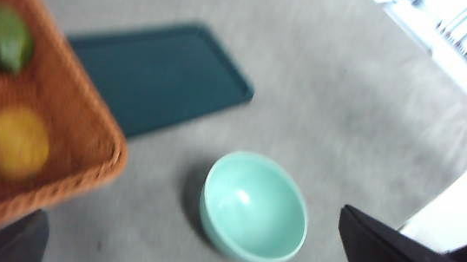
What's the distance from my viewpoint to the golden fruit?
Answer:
338 mm.
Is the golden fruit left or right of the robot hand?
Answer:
Left.
